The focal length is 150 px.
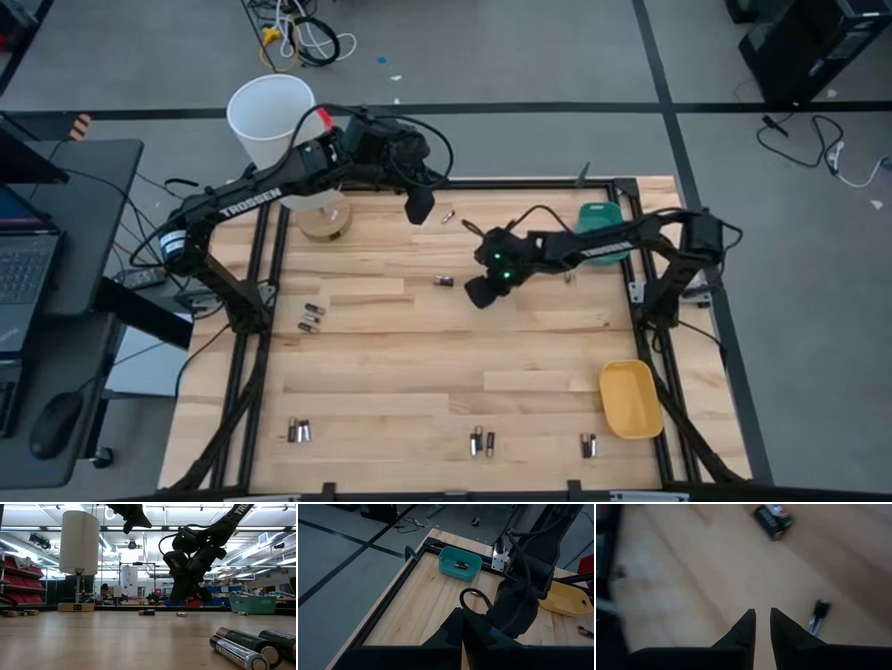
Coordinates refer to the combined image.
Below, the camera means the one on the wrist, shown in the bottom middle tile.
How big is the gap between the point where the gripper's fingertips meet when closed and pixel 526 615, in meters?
0.155

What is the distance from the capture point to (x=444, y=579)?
0.555 metres

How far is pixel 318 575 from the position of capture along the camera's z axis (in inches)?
57.56

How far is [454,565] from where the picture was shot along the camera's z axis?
592mm

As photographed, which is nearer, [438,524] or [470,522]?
[438,524]

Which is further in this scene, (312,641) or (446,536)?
(312,641)

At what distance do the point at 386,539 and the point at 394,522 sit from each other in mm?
457

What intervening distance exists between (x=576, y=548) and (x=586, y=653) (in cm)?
315.0

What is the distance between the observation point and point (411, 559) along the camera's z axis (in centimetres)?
57.6

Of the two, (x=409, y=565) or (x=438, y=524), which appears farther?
(x=438, y=524)

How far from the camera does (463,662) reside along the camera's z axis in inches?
15.25

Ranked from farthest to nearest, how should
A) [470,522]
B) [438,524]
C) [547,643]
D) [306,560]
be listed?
[470,522] > [438,524] > [306,560] > [547,643]

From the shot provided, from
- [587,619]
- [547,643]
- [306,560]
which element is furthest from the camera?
[306,560]

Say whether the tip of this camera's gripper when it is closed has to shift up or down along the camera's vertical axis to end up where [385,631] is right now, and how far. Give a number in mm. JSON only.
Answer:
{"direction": "down", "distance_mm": 98}

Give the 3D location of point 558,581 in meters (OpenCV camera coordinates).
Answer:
(0.428, -0.027, 0.569)

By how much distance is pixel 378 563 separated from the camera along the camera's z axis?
1.677 m

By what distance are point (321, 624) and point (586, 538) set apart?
393.9cm

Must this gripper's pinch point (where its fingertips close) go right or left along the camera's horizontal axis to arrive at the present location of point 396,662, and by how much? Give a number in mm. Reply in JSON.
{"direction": "left", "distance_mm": 22}

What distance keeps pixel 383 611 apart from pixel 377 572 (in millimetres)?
1304

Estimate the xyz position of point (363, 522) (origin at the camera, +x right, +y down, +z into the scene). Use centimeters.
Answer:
(-118.9, -94.6, 212.2)

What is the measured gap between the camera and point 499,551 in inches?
26.98

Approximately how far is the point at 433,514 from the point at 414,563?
232.9cm

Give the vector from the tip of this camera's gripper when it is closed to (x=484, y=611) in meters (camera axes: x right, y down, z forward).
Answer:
(0.114, 0.059, 0.384)

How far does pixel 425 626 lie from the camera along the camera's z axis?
1.418ft

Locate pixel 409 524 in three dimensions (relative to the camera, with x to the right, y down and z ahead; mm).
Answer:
(-573, -967, 2258)

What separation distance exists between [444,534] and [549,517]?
1.749 ft

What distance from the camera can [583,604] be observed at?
53.6 cm
